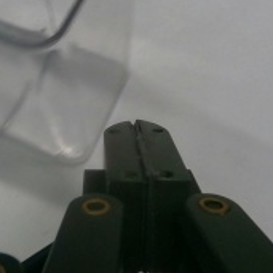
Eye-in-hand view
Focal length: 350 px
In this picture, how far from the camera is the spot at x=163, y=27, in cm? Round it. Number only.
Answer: 19
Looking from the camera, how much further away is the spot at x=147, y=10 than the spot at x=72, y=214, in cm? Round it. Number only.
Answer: 12
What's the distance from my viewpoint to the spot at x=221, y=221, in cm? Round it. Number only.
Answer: 7
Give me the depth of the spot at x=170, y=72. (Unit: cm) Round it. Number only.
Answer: 18
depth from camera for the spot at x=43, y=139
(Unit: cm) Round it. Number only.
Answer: 16
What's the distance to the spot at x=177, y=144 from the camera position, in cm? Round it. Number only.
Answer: 16
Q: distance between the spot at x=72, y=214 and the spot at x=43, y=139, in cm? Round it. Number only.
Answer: 10
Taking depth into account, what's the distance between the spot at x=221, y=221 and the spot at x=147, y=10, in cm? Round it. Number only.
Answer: 15
